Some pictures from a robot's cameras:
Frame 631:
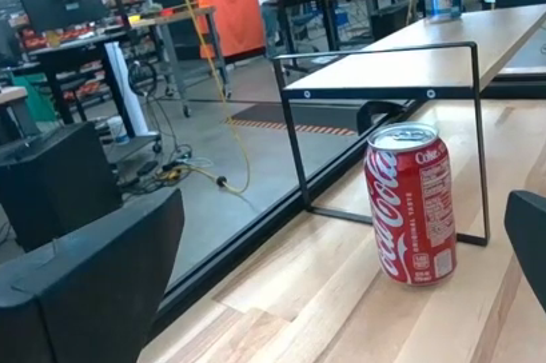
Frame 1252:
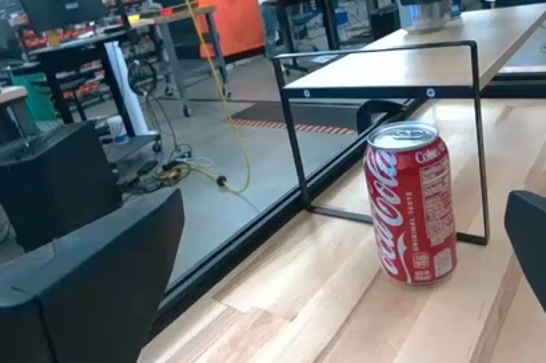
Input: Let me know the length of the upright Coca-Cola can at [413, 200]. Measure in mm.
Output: About 129 mm
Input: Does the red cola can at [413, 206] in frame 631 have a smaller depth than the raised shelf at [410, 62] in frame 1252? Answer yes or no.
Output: Yes
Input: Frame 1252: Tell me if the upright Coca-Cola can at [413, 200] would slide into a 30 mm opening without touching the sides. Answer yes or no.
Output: No
